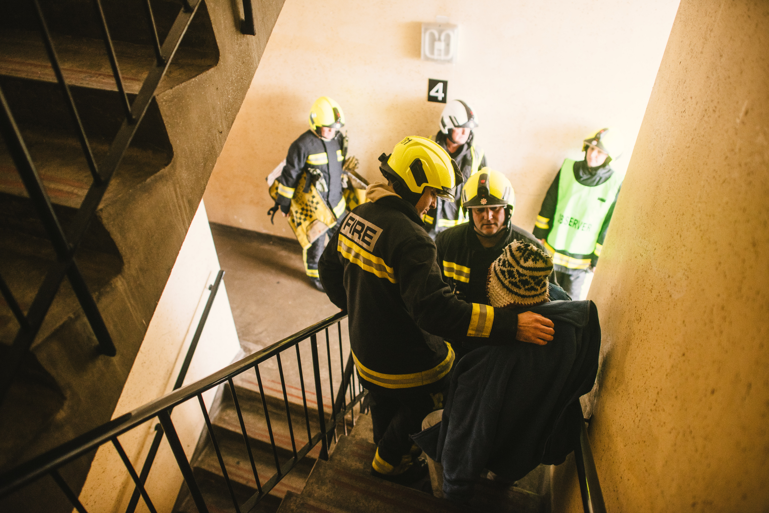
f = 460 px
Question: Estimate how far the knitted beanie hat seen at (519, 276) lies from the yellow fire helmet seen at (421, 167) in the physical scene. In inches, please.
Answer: About 22.9 inches

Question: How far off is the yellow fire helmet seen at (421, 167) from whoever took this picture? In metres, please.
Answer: About 1.808 metres

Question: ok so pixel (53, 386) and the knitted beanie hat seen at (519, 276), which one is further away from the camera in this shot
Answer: The knitted beanie hat seen at (519, 276)

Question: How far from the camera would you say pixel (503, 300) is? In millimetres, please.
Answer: About 1613 millimetres

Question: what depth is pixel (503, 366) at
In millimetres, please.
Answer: About 1527 millimetres

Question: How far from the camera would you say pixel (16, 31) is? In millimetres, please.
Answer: About 1614 millimetres

